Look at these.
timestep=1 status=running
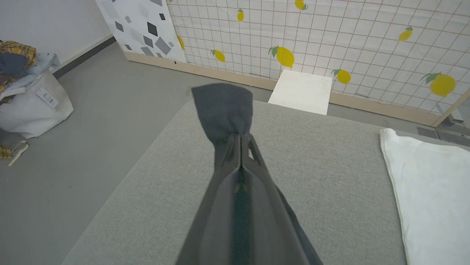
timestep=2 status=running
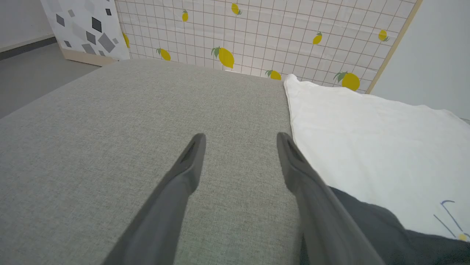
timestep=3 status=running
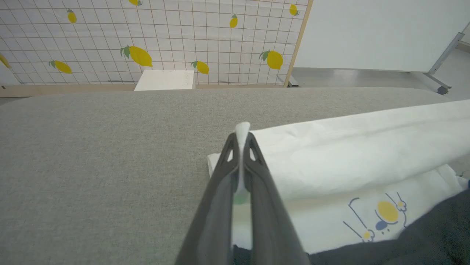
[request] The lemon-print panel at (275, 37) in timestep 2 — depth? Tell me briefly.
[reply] Depth: 28.7 inches.
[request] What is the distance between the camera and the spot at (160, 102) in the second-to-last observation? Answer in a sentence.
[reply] Its depth is about 10.5 inches.
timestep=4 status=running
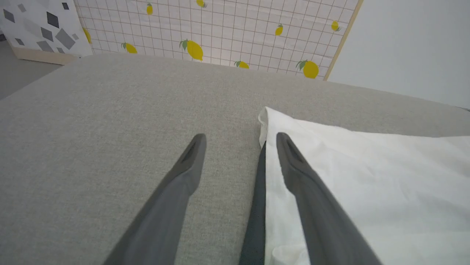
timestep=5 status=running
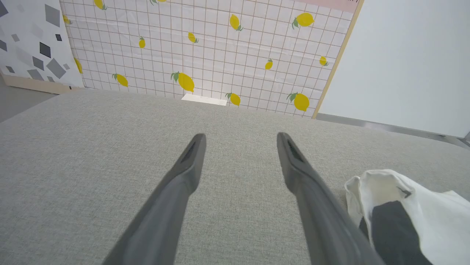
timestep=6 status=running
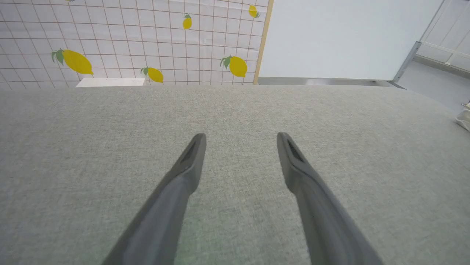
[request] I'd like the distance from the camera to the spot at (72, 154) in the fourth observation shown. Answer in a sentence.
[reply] Its depth is about 7.4 inches.
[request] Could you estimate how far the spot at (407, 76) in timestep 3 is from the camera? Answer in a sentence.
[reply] The depth is 46.7 inches.
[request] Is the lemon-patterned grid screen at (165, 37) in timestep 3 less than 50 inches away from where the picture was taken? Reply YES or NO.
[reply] YES.
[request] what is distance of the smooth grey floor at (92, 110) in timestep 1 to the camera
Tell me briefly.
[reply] Roughly 37.9 inches.
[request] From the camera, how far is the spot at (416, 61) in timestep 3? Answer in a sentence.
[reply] It's roughly 42.1 inches from the lens.
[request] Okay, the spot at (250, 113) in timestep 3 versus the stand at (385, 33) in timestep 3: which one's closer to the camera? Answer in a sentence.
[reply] The spot at (250, 113) in timestep 3 sits closer.
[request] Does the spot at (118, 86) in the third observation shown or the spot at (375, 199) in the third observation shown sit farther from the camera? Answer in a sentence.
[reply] The spot at (118, 86) in the third observation shown is further.
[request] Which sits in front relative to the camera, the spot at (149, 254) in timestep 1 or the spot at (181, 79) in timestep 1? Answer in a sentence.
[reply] The spot at (149, 254) in timestep 1 is closer.
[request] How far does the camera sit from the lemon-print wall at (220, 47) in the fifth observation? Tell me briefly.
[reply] About 29.7 inches from the camera.
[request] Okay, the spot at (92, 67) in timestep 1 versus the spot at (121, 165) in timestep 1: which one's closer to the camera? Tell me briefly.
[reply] The spot at (121, 165) in timestep 1.
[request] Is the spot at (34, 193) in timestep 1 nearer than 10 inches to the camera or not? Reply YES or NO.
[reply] NO.
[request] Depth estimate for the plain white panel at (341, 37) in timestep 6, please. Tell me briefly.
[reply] About 35.8 inches.
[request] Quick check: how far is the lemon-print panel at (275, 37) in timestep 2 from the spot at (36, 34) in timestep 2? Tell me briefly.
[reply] approx 64.7 inches
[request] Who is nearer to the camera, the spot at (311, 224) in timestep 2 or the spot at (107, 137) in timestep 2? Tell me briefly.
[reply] Going with the spot at (311, 224) in timestep 2.
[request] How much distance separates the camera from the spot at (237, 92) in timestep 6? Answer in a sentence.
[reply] I'd say 10.2 inches.
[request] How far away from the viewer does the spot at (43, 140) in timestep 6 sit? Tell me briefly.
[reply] Around 5.8 inches.
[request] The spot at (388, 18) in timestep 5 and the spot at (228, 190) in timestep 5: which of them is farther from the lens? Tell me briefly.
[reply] The spot at (388, 18) in timestep 5.
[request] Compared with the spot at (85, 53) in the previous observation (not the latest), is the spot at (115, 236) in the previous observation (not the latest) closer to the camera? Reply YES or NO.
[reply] YES.
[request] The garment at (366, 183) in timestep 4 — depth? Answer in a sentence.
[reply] I'd estimate 7.7 inches.
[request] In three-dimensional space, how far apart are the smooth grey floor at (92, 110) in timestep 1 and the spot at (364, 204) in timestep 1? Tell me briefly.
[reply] Looks like 47.1 inches.
